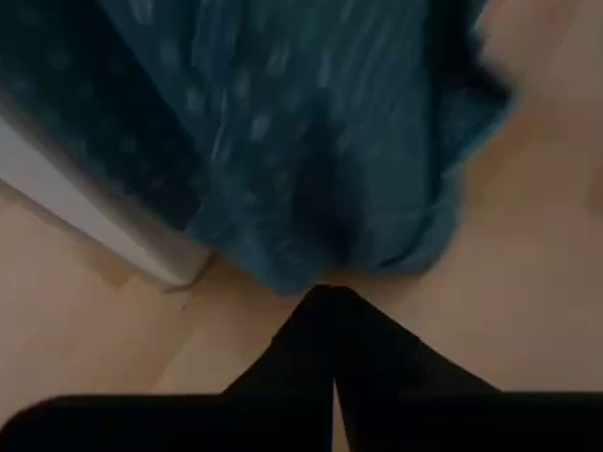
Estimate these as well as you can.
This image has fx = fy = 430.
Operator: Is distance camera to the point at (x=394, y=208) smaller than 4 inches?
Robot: No
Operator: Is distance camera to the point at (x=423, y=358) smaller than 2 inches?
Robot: No
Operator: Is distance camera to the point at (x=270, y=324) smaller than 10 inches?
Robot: Yes
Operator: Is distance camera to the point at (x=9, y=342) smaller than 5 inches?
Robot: No
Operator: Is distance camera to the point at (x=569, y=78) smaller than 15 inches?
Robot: Yes
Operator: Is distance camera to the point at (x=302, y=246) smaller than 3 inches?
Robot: No
